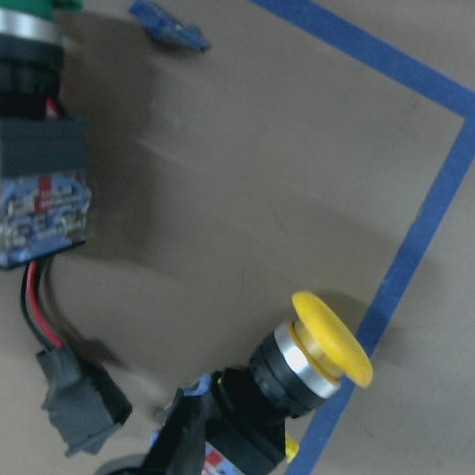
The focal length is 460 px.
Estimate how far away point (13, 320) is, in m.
0.162
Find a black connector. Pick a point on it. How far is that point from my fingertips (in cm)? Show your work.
Where the fingertips would meet: pixel (340, 403), depth ≈ 16.0 cm
Black connector: pixel (87, 406), depth ≈ 15.5 cm
Forward = object depth - fingertip depth = 15.5 - 16.0 = -0.5 cm
Right of the fingertips ≈ -8.6 cm
Down from the fingertips ≈ -0.1 cm
Straight-line distance = √(forward² + right² + down²) = √((-0.5)² + (-8.6)² + (-0.1)²) = 8.6 cm
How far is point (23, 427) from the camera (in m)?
0.168
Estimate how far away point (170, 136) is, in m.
0.159
